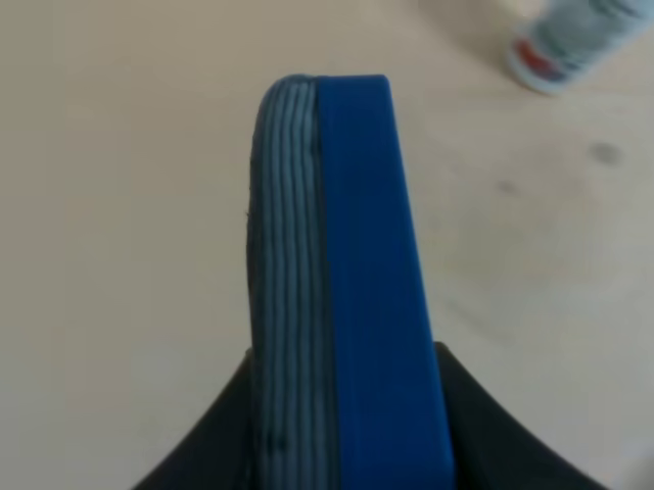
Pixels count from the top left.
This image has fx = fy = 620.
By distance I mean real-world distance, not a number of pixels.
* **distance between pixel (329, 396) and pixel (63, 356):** 261 mm.
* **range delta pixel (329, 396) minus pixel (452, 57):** -345 mm.
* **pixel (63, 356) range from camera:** 302 mm.
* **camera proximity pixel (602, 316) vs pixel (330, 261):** Pixel (330, 261).
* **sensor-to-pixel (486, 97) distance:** 423 mm.
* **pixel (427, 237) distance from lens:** 381 mm.
